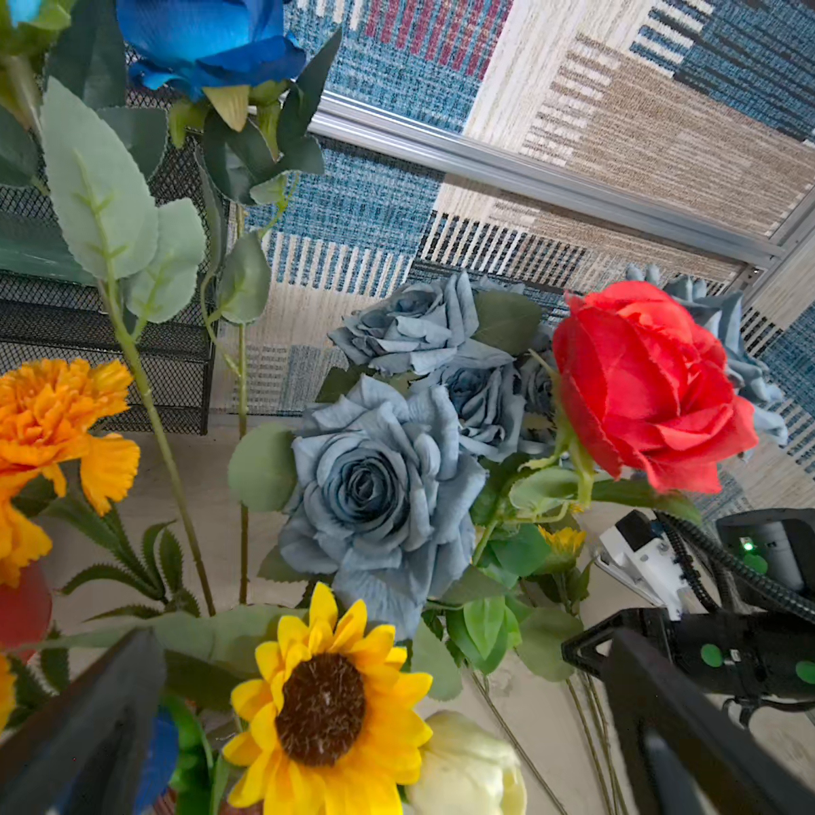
The sunflower is located 0.085 m from the end effector's fingertips.
The distance from the camera to the pale cream tulip is 0.160 m.
To be in line with the pale cream tulip, the fingertips should slide 0.023 m right.
To line up on the pale cream tulip, the camera view shows the gripper should go down.
